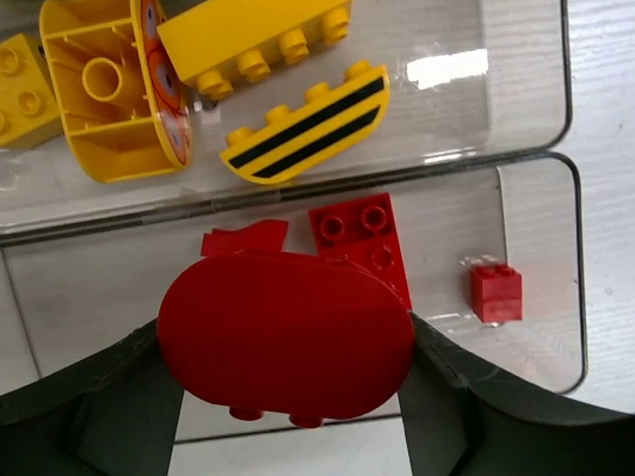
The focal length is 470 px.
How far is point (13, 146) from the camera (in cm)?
18.2
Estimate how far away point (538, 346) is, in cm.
20.7
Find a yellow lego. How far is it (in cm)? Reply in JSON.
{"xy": [269, 19], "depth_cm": 14.9}
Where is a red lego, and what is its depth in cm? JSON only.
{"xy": [497, 284], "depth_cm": 18.5}
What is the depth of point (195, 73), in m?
0.154
